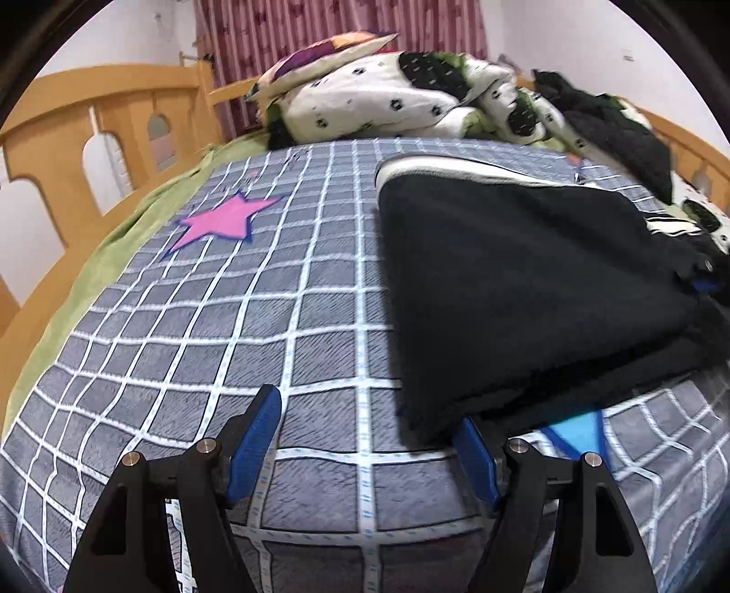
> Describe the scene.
A gripper reaches over a wooden-framed bed with a grey bedspread that has a white grid and star shapes. A folded black garment with a light band lies on it, with one gripper finger at its near edge. Patterned bedding is piled at the far end, in front of a striped curtain.
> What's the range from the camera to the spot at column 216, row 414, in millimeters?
129 millimetres
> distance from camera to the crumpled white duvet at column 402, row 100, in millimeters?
440 millimetres
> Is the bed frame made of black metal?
No, the bed frame is light brown and looks wooden.
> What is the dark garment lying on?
It is lying on a bed covered with a grey, white-gridded bedspread.
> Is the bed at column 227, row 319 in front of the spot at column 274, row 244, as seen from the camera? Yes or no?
yes
